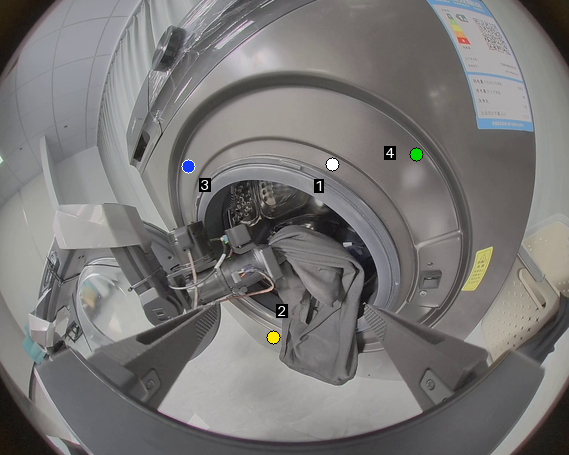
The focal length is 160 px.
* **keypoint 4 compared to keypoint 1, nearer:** keypoint 4
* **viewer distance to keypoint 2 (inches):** 16
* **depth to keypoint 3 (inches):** 8
